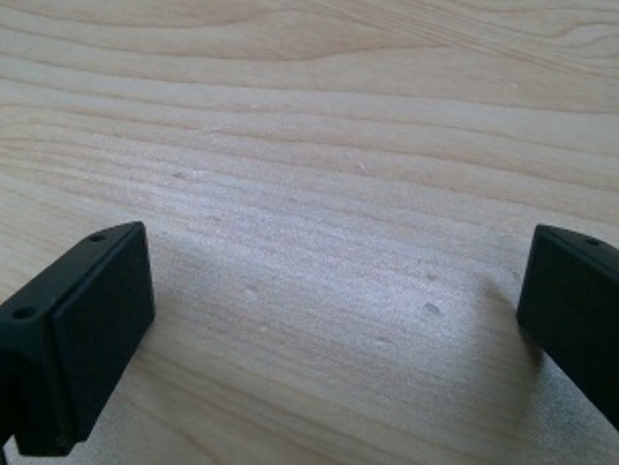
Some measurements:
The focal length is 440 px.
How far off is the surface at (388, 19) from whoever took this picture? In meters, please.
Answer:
0.144 meters.
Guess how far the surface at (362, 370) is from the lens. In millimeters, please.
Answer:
Depth: 94 millimeters.
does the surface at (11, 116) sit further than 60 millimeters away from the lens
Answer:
Yes.
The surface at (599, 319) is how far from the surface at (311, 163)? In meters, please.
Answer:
I get 0.073 meters.
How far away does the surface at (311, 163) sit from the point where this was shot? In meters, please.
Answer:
Approximately 0.118 meters.
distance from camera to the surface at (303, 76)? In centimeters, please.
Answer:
Looks like 13.2 centimeters.
